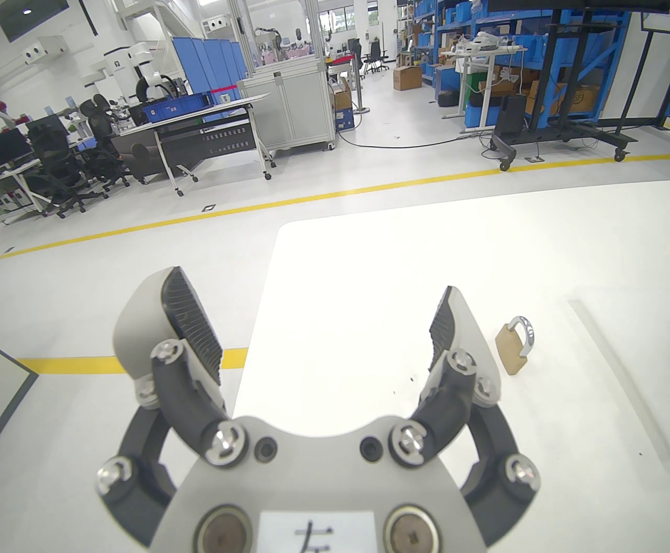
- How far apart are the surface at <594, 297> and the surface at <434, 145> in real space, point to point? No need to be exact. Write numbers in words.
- two hundred eighty-three centimetres
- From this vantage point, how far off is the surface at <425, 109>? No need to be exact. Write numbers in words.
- three hundred sixty-nine centimetres
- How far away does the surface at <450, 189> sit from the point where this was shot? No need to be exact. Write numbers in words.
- one hundred ninety-four centimetres
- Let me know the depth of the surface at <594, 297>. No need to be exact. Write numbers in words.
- thirty centimetres
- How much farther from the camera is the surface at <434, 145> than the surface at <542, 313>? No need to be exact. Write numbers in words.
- two hundred thirty-one centimetres
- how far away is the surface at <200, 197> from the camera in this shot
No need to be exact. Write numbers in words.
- two hundred sixty-six centimetres
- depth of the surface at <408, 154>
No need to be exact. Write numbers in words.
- two hundred fifty-six centimetres
